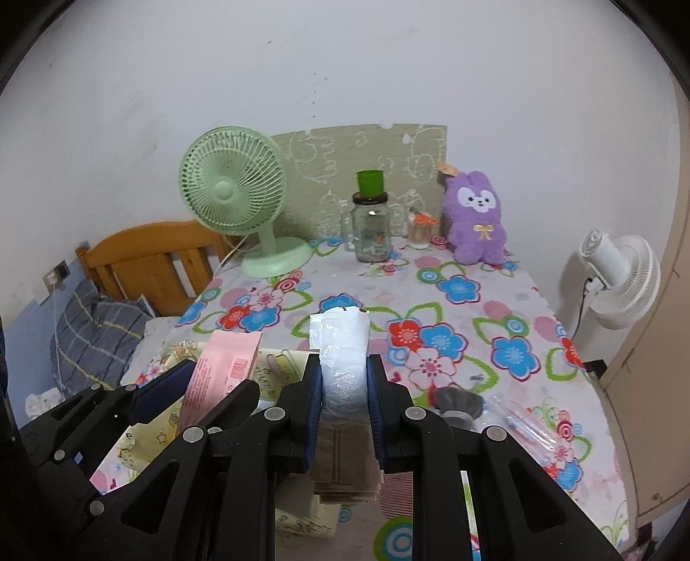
dist the surface at 392,196 to the surface at 463,163 (millimetres): 197
range the surface at 249,80 to the surface at 355,223 (millimetres): 453
the surface at 463,163 camera range (millimetres): 529
the surface at 154,222 camera distance (millimetres): 689
measured depth of the surface at 409,498 (millimetres): 194
